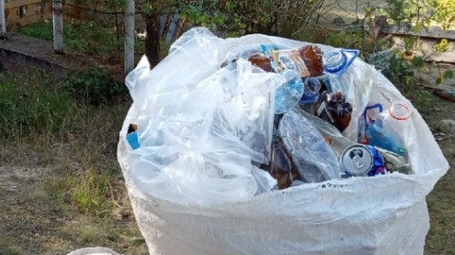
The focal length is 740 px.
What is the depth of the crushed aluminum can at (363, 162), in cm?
205.7
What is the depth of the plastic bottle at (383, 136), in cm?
231.6
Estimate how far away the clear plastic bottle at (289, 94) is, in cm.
222.3
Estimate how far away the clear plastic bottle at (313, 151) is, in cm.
209.8
